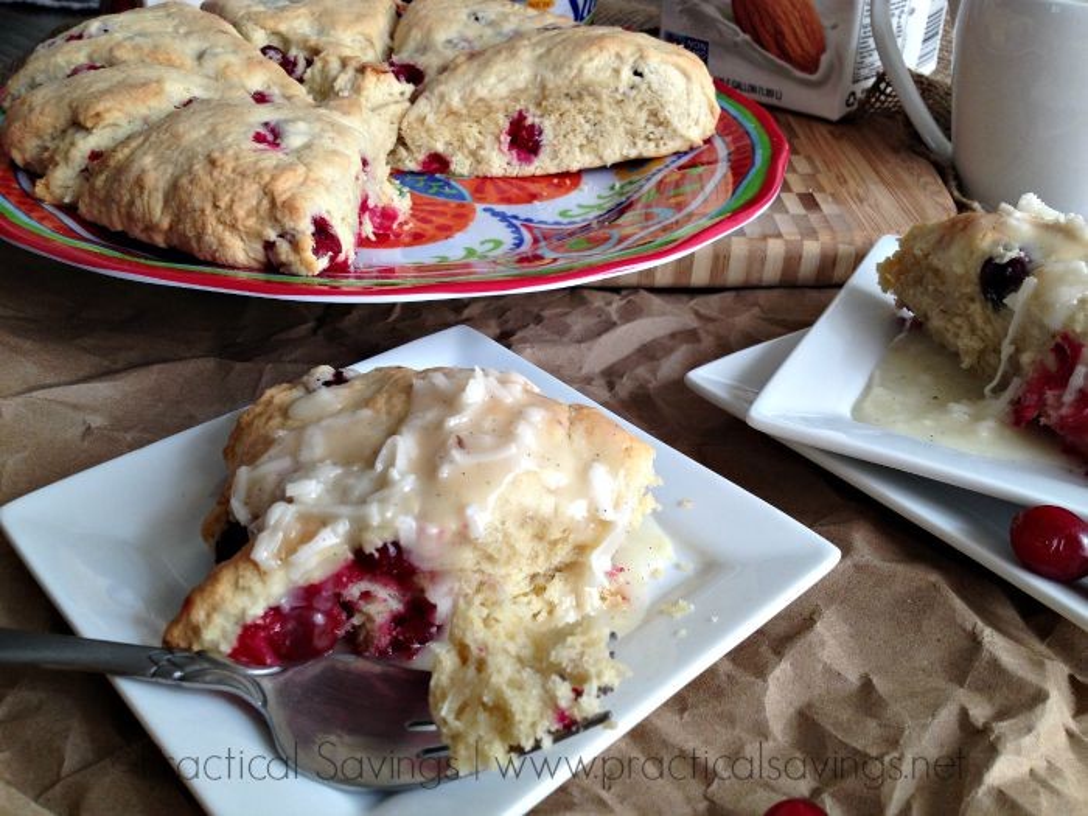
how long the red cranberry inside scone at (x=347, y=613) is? 4.1 centimetres
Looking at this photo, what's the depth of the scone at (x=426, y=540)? 33.2 centimetres
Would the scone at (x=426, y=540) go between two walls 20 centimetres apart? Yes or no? Yes
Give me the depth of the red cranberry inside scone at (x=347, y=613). 33.9 centimetres
